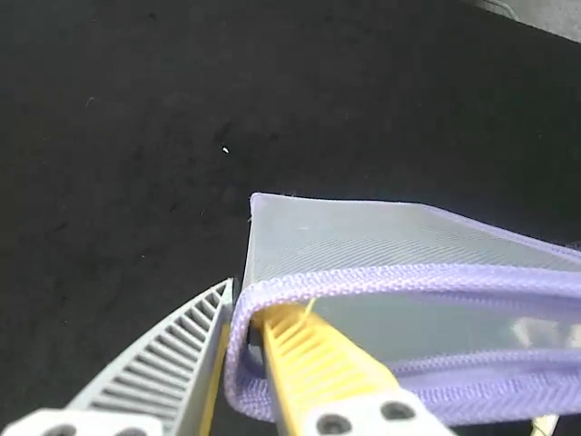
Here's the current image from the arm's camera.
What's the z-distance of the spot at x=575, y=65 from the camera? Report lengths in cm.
34.1 centimetres

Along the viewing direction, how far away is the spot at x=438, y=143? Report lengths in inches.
12.4 inches

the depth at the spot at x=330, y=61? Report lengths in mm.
341 millimetres

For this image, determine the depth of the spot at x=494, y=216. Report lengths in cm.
29.1 centimetres

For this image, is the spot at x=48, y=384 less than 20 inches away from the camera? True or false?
True

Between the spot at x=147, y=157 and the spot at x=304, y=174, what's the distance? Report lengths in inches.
4.6 inches

